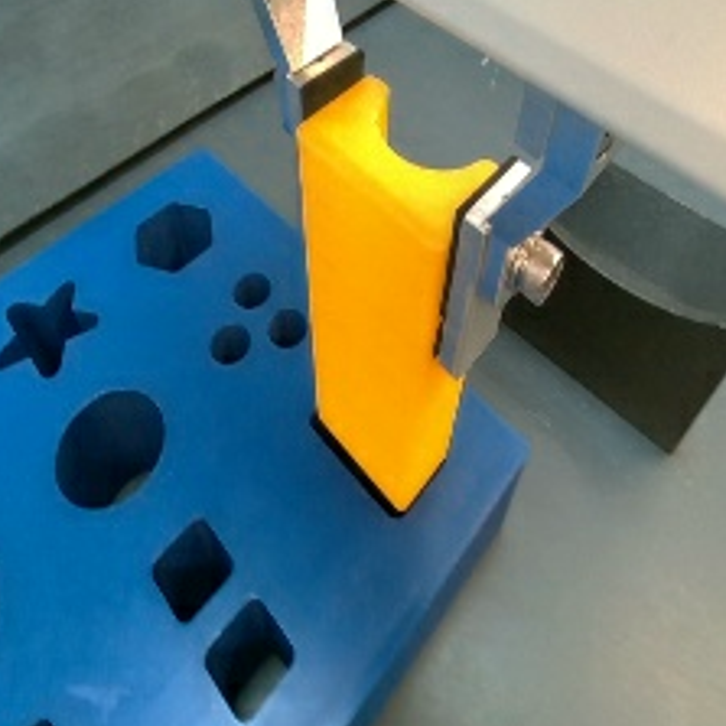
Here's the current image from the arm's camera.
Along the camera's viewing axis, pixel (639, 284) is 31 cm out.
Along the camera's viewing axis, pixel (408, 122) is 41 cm out.
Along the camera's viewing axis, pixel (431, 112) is 41 cm out.
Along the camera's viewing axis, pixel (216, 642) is 17 cm out.
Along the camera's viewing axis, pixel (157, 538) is 18 cm out.
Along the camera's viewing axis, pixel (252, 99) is 42 cm out.
